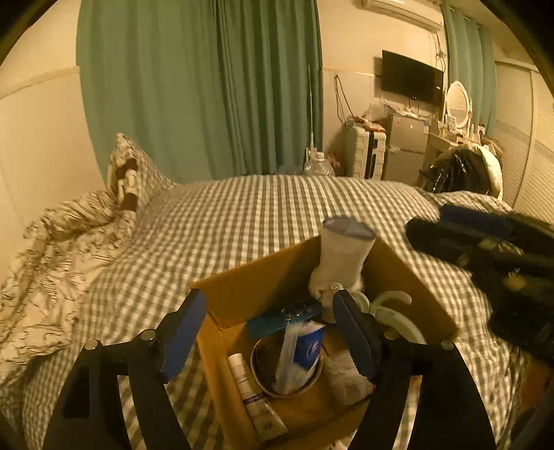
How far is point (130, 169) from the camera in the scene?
1.203ft

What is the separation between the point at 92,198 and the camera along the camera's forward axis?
0.363 meters

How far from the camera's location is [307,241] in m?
0.232

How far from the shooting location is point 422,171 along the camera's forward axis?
4.298 feet

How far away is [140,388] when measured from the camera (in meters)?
0.043

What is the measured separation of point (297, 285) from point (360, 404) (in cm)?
17.1

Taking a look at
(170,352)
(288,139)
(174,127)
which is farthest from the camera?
(288,139)

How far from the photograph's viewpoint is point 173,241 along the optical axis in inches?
15.12

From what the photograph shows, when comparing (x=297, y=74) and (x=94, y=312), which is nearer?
(x=94, y=312)

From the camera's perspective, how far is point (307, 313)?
0.238m

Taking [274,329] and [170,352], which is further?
[274,329]

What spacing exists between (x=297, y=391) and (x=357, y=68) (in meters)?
2.240

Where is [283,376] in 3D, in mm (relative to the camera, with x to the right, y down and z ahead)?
(7, 144, 167)

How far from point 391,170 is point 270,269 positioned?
5.969ft

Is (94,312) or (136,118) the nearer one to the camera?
(94,312)

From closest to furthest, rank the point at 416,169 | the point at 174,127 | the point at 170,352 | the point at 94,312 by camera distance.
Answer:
1. the point at 170,352
2. the point at 94,312
3. the point at 174,127
4. the point at 416,169

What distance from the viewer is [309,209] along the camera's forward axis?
0.435 metres

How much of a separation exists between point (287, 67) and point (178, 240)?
6.558 ft

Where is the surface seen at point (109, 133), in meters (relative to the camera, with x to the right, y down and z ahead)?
(-0.613, -0.352, 0.557)

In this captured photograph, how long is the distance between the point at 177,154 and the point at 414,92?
2145 millimetres

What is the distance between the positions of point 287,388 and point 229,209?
37.5 cm

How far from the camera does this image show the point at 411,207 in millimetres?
435

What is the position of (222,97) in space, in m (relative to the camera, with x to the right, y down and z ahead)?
(-0.512, -1.241, 1.761)
